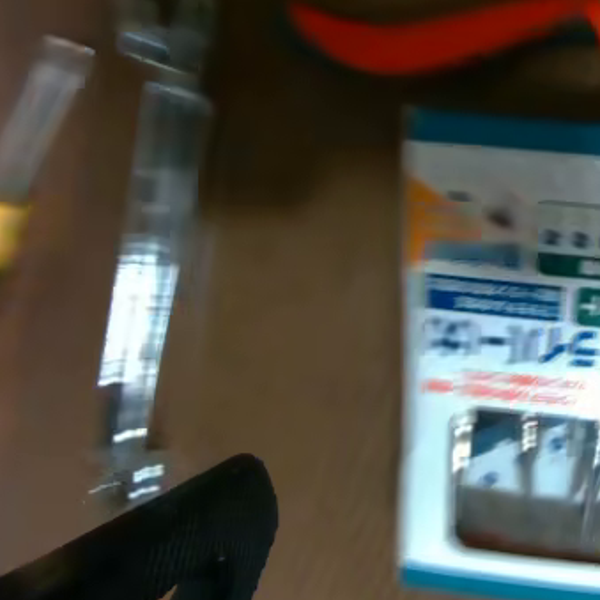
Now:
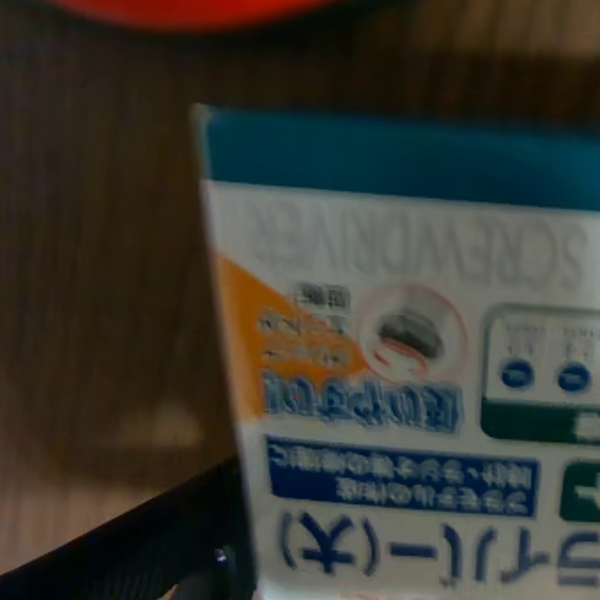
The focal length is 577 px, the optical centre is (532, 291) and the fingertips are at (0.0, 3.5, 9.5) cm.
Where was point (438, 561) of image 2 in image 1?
[508, 348]
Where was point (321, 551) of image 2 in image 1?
[444, 340]
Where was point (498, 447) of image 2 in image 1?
[543, 278]
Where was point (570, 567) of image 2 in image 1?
[580, 353]
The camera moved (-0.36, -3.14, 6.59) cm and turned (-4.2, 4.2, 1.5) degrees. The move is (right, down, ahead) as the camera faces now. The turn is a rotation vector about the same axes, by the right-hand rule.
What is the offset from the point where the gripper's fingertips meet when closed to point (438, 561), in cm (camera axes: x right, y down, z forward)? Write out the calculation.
Match in image 1: (508, 348)
Lens distortion: small
Without the rotation = (508, 348) rotated by (4.2, -4.2, -1.5) degrees = (467, 307)
Disparity in y = 307 − 561 = -254 px
Pixels from centre = 307 − 291 = 16 px
Depth = (focal length × move down − pixels from centre × move ahead) / disparity = (577 × (-3.14) − 16 × 6.59) / (-254) = (-1811.78 − 105.44) / (-254) = -1917.22 / (-254) = 7.5 cm
Right of the camera = (x − centre x) × depth / focal length = (438 − 532) × 7.5 / 577 = -1.2 cm
Down from the camera = (y − centre y) × depth / focal length = (561 − 291) × 7.5 / 577 = 3.5 cm
Offset = (right, down, depth) − fingertips = (-1.2, 3.5, 7.5) − (0.0, 3.5, 9.5) = (-1.2, 0.0, -2.0) cm
Between the fingers? yes
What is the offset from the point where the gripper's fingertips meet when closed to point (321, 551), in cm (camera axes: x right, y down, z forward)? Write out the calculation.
Match in image 1: (444, 340)
Lens distortion: small
Without the rotation = (444, 340) rotated by (4.2, -4.2, -1.5) degrees = (401, 301)
Disparity in y = 301 − 551 = -250 px
Pixels from centre = 301 − 291 = 10 px
Depth = (focal length × move down − pixels from centre × move ahead) / disparity = (577 × (-3.14) − 10 × 6.59) / (-250) = (-1811.78 − 65.9) / (-250) = -1877.68 / (-250) = 7.5 cm
Right of the camera = (x − centre x) × depth / focal length = (321 − 532) × 7.5 / 577 = -2.7 cm
Down from the camera = (y − centre y) × depth / focal length = (551 − 291) × 7.5 / 577 = 3.4 cm
Offset = (right, down, depth) − fingertips = (-2.7, 3.4, 7.5) − (0.0, 3.5, 9.5) = (-2.7, -0.1, -2.0) cm
Between the fingers? maybe
